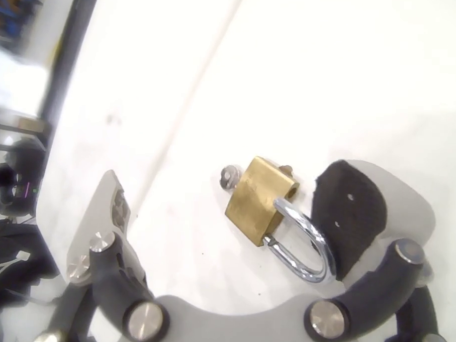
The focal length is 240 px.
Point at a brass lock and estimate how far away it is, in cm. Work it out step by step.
Location: (251, 209)
Opposite edges: (231, 221), (276, 166)
Size in pixels = √((276 − 231)² + (221 − 166)²) = 71 px
True size ≈ 4.6 cm
Depth = focal length × true size / size in pixels = 240 × 4.6 / 71 = 15.5 cm
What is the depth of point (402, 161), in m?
0.114
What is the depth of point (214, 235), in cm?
17.4
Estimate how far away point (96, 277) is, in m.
0.074
